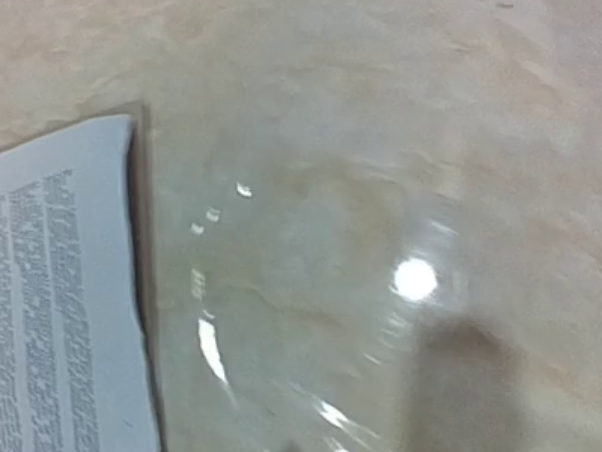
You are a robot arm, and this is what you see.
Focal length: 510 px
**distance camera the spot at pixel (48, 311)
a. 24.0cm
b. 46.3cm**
a

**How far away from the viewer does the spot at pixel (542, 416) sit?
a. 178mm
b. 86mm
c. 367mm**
a

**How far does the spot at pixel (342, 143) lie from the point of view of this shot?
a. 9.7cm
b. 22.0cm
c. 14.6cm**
b

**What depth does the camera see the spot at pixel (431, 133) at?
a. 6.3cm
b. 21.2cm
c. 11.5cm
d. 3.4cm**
b

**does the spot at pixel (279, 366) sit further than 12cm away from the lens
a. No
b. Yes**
b

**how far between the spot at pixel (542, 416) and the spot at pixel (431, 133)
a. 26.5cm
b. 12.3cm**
b

